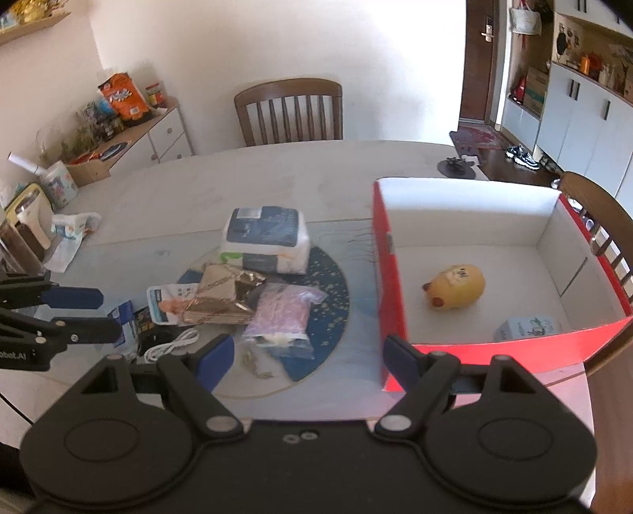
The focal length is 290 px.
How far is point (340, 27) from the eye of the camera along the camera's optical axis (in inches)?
34.15

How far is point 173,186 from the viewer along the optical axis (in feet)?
1.919

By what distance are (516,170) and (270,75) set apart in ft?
6.364

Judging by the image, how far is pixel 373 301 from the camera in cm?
33.6

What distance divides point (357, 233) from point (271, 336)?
208 millimetres

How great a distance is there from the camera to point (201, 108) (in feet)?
3.740

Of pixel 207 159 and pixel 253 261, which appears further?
pixel 207 159

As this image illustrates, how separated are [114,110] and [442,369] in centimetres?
137.1

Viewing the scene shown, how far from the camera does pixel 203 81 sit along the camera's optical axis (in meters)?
1.039

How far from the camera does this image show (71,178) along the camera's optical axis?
2.129 feet

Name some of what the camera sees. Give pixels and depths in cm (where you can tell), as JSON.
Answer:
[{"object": "red box", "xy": [389, 284]}, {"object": "small grey-blue carton", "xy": [528, 328], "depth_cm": 24.5}, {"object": "round blue mat", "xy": [332, 292], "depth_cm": 35.2}]

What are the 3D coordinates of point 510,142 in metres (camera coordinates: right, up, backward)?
(1.876, 1.204, -2.118)

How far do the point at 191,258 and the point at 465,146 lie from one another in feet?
1.686

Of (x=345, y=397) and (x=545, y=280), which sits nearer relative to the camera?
(x=345, y=397)

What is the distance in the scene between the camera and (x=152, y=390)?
3.03 inches

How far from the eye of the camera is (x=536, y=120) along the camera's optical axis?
1671 mm

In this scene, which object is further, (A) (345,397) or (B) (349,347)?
(B) (349,347)

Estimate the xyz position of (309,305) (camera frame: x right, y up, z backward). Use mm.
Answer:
(-1, -37, -313)
